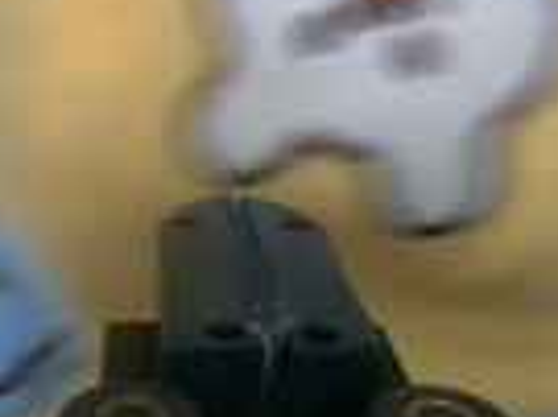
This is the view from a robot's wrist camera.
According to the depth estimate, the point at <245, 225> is 10.7 cm from the camera.
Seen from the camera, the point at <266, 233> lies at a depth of 10.4 cm.
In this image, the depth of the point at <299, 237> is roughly 10.3 cm.
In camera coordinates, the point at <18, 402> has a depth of 16.7 cm.
